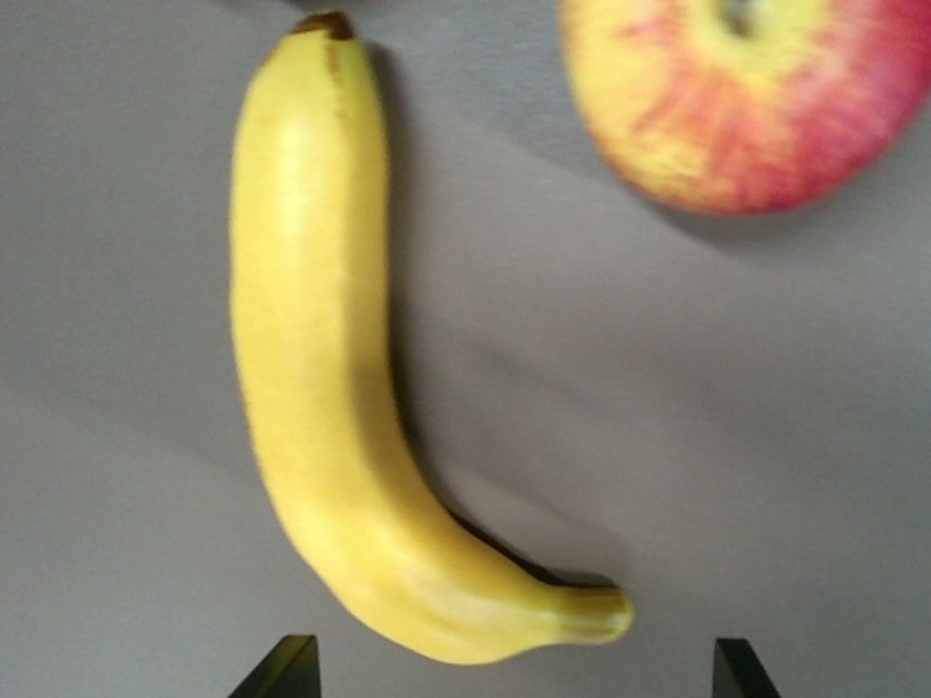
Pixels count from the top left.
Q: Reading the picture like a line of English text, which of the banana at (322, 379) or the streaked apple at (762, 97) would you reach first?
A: The banana.
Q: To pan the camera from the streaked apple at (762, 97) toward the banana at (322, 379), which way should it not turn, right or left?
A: Right.
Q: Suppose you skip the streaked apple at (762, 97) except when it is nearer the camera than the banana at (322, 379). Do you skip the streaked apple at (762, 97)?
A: No.
